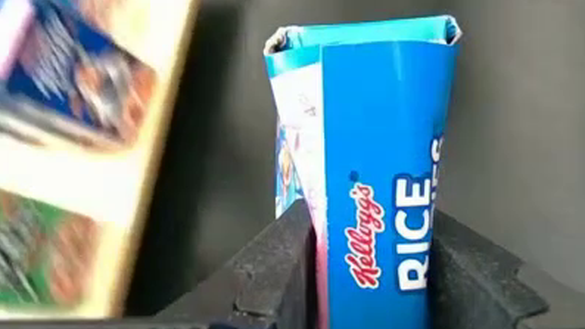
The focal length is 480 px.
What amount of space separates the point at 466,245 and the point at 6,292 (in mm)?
321

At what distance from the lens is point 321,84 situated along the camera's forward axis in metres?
0.079

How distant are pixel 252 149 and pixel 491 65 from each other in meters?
0.203

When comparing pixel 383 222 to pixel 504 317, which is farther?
pixel 383 222

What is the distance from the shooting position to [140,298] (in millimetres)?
409

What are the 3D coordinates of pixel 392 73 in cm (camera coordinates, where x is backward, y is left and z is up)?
(-7.6, -1.6, 1.5)

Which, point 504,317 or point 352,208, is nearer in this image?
point 504,317

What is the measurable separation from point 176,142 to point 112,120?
0.260ft

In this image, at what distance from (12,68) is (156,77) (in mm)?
124

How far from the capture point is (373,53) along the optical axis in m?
0.076

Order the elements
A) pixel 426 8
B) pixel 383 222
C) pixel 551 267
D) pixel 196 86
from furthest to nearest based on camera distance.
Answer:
pixel 196 86, pixel 426 8, pixel 551 267, pixel 383 222

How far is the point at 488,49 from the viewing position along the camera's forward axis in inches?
13.80

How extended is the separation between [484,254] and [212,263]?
33.5cm

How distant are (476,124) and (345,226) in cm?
28.5

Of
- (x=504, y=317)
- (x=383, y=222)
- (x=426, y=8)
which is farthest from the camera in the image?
(x=426, y=8)

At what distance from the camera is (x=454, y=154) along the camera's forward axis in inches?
13.22

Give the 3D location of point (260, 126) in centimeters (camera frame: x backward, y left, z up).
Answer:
(-41.7, 2.8, 3.4)

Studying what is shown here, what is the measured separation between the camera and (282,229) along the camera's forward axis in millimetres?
89

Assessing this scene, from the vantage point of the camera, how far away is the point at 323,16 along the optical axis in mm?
429

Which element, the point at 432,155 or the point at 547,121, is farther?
the point at 547,121

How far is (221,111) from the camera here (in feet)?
1.448

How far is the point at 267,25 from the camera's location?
1.487ft

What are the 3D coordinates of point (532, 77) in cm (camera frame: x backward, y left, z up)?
(-32.9, -17.2, 6.2)
